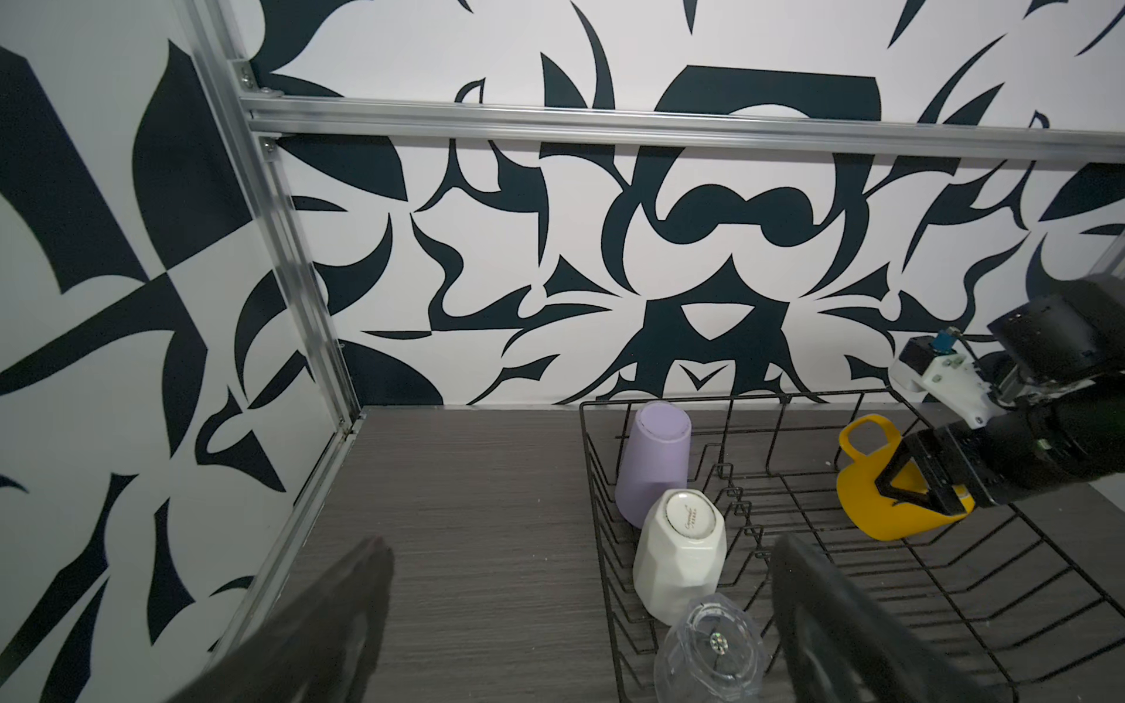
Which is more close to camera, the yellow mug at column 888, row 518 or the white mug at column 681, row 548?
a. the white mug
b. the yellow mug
a

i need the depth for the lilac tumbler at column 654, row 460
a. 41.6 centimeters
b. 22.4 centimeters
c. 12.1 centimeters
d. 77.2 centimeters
a

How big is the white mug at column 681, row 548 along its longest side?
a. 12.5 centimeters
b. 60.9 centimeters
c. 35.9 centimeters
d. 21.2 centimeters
a

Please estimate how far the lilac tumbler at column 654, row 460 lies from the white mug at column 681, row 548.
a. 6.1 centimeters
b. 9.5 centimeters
b

